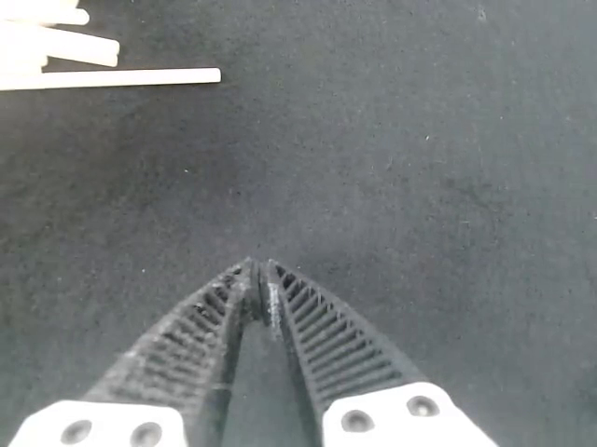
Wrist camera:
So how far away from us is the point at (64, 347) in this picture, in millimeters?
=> 147
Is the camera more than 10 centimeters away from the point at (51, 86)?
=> yes
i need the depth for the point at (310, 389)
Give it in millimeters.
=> 87
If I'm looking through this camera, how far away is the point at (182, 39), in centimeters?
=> 18.7
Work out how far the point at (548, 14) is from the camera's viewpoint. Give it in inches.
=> 9.6
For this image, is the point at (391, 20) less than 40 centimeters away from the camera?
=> yes
